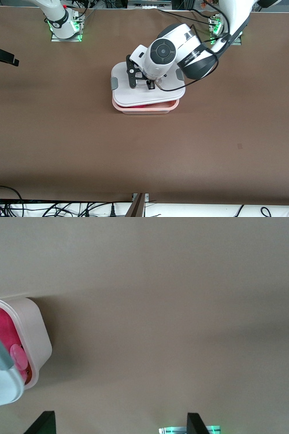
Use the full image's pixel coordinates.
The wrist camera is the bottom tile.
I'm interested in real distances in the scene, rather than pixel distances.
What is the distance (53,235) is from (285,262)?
1.846ft

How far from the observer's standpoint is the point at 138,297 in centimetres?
59.3

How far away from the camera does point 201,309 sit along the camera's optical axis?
1.928 ft

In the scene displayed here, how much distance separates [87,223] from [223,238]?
326 millimetres

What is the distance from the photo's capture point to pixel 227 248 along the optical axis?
536 millimetres

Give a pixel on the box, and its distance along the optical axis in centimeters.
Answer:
[33, 331], 55.0 centimeters

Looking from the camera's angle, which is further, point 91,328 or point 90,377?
point 90,377

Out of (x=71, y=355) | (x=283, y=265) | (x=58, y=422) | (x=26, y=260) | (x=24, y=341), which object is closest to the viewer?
(x=24, y=341)

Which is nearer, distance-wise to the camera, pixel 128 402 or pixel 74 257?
pixel 74 257

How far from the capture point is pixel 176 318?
0.601m

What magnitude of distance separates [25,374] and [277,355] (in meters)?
0.654

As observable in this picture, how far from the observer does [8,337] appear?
0.497m

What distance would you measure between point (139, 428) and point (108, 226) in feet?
2.022

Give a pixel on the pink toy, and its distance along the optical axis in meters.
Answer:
(1, 326), 0.487 meters

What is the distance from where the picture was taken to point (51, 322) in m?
0.639

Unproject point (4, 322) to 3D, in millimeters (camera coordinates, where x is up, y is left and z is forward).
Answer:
(8, 313, 488)

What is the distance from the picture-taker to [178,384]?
66.5 cm

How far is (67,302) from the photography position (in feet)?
2.017

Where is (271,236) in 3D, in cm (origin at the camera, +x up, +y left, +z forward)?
(20.1, -28.8, 52.0)
